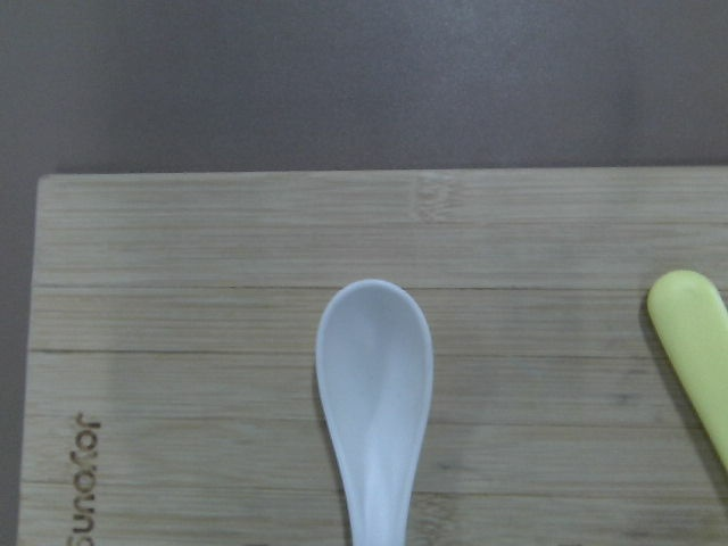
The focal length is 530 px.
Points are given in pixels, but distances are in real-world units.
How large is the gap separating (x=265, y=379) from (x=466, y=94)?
12.8 cm

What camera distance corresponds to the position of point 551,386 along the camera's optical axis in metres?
0.173

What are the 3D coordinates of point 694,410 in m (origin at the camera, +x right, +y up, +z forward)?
(0.106, -0.045, 0.170)

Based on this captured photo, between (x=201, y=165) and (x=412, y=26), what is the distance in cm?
9.7

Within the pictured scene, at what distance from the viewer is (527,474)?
6.75 inches

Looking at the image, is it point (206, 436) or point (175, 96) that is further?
point (175, 96)

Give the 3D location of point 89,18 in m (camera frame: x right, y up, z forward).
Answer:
(-0.111, 0.101, 0.210)

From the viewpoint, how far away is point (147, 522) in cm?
17.6

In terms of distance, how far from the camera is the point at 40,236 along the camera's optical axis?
187 millimetres

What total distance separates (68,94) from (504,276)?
0.182m

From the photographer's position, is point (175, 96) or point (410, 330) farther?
point (175, 96)

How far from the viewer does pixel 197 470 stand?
177 mm

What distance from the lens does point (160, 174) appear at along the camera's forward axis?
18.8 cm

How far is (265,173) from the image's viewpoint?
0.185 m

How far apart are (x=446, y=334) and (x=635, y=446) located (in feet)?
0.230

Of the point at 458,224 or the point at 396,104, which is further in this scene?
the point at 396,104

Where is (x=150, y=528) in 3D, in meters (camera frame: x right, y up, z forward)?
(-0.072, -0.086, 0.176)

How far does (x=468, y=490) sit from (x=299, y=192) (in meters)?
0.115

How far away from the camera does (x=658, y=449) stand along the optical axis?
170mm

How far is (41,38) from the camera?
21.0 centimetres

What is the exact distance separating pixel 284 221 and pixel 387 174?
0.039 metres
